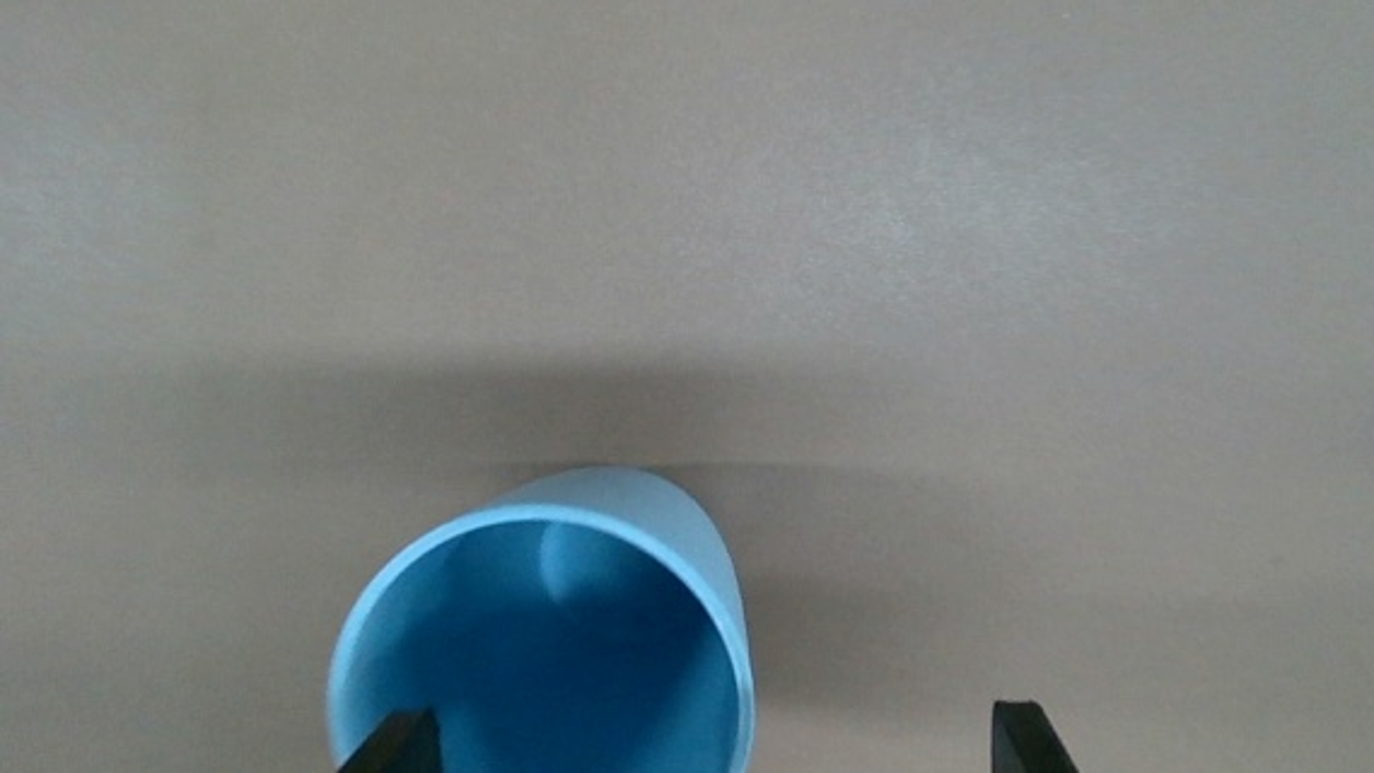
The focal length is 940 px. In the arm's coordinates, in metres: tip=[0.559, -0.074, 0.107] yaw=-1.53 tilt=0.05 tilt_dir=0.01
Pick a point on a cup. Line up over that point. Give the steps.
Cup: pixel (566, 622)
Where the gripper would land: (720, 695)
Error right in the picture: about -0.050 m
Error up in the picture: about -0.016 m, ignoring height (the point only appears above the landing spot because of the viewpoint)
Picture right, in the arm's axes = (cos(yaw), sin(yaw)) = (cos(-1.53), sin(-1.53)) = (0.041, -0.999)
Picture up, in the arm's axes = (-sin(yaw), cos(yaw)) = (0.999, 0.041)
Move = error right * picture right + error up * picture up = -0.050 * (0.041, -0.999) + (-0.016) * (0.999, 0.041) = (-0.018, 0.049) m
Goal = tip + move = (0.559, -0.074) + (-0.018, 0.049) = (0.541, -0.025) m
Length of the move = sqrt((-0.018)^2 + 0.049^2) = 0.052 m
Lined up before the move (within 0.02 m)? 0.052 >= 0.02, so no
